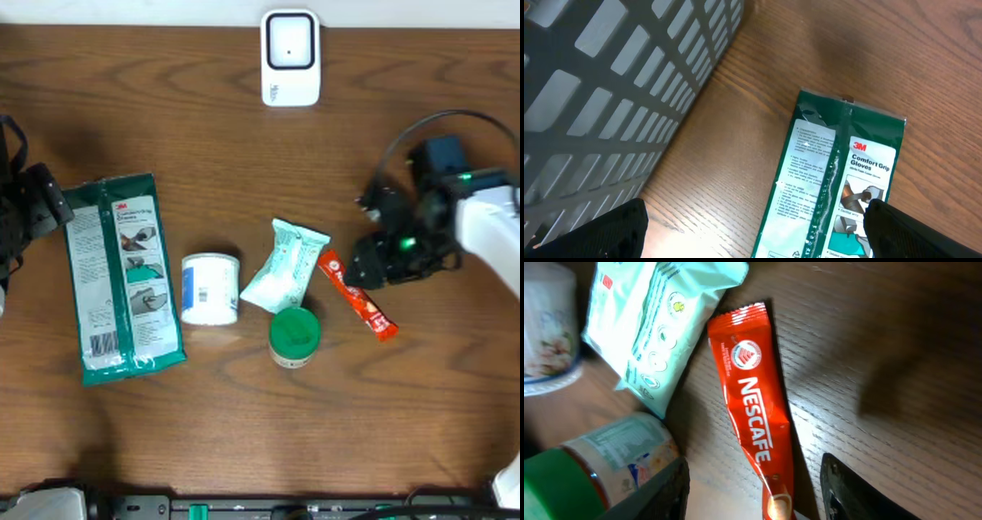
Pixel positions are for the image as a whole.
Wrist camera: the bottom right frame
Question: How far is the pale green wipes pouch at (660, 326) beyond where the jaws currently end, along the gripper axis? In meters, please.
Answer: 0.043 meters in the pointing direction.

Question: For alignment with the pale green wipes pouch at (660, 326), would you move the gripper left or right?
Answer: The pale green wipes pouch at (660, 326)? left.

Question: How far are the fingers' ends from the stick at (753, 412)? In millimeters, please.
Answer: The fingertips are 34 millimeters from the stick at (753, 412).

